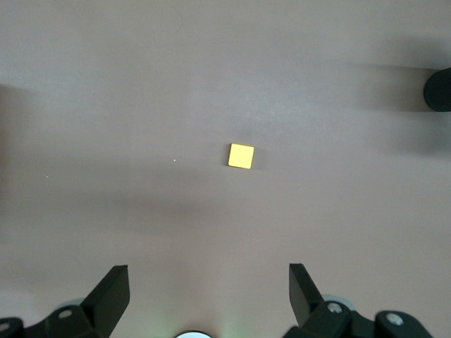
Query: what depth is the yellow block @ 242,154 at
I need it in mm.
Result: 603 millimetres from the camera.
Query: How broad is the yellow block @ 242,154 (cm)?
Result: That'd be about 5.1 centimetres.
